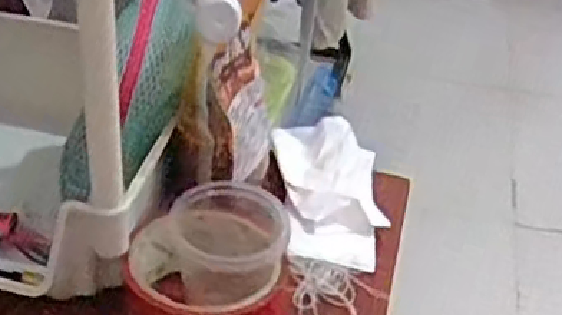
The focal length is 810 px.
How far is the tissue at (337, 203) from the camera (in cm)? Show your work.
Opposite edges: (331, 115), (353, 270)
True span ~ 10.6 cm
Span in pixels = sqrt((353 - 331)**2 + (270 - 115)**2) = 157 px
Distance = focal length * true span / span in pixels = 810 * 10.6 / 157 = 54.7 cm
